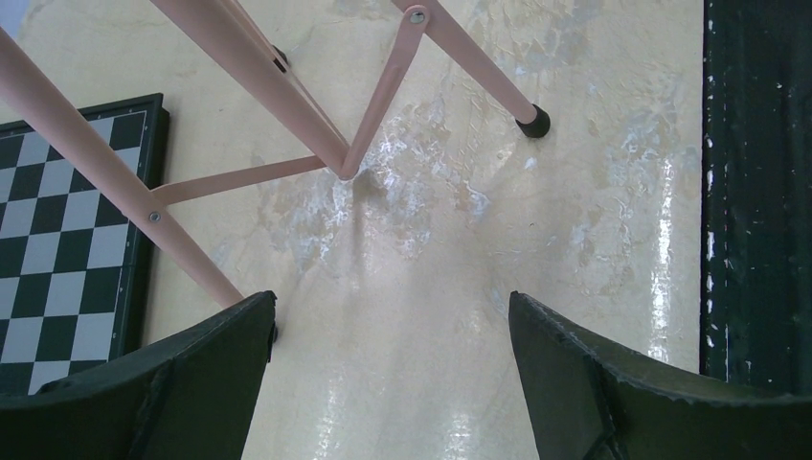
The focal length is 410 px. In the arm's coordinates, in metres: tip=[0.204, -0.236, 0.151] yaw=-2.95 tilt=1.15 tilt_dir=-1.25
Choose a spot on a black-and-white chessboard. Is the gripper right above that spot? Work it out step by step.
Black-and-white chessboard: pixel (75, 249)
Going straight down, the gripper lands at: (456, 327)
Gap right in the image ≈ -0.319 m
Gap up in the image ≈ 0.068 m
Image right, in the arm's axes = (cos(yaw), sin(yaw)) = (cos(-2.95), sin(-2.95)) = (-0.982, -0.190)
Image up, in the arm's axes = (-sin(yaw), cos(yaw)) = (0.190, -0.982)
Move = gap right * image right + gap up * image up = -0.319 * (-0.982, -0.190) + 0.068 * (0.190, -0.982) = (0.326, -0.006) m
New position = tip + move = (0.204, -0.236) + (0.326, -0.006) = (0.530, -0.242) m
Distance to move = sqrt(0.326^2 + (-0.006)^2) = 0.326 m
Lined up (within 0.02 m)? 0.326 >= 0.02, so no
